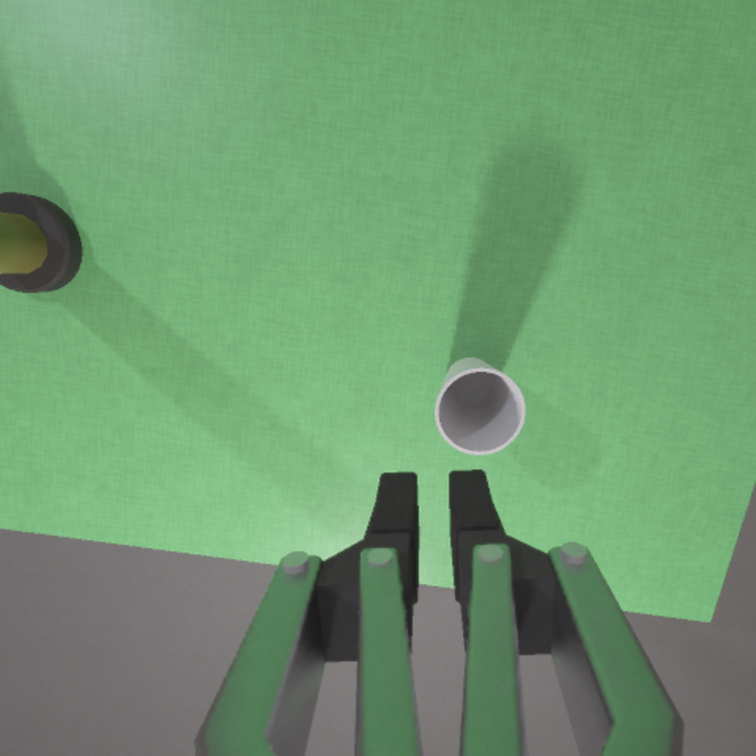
The fingertips would draw level with the cup after a forward move of 35.3 centimetres.
The lateral move that lines the hand up with the cup is 5.1 centimetres to the right.
To line the gripper up with the spot at (240, 405), it needs to move 19.4 centimetres to the left.
Along the tool axis, the spot at (240, 405) sits beyond the tool tip by 37.3 centimetres.
The lateral correction needed for the spot at (459, 333) is to the right.
Looking down the gripper's axis, the fingertips are behind the spot at (559, 419) by 36.9 centimetres.
